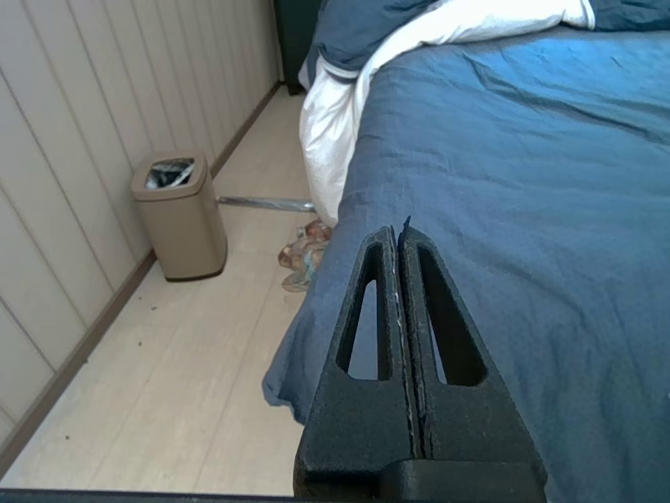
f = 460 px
between pixel (283, 165) and pixel (512, 70) which is further from camera
Return JSON.

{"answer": "pixel (283, 165)"}

Please determine whether pixel (65, 147) is closer to the camera than pixel (326, 290). Return JSON.

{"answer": false}

between pixel (659, 446) and pixel (622, 135) which is further from camera
Return JSON.

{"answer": "pixel (622, 135)"}

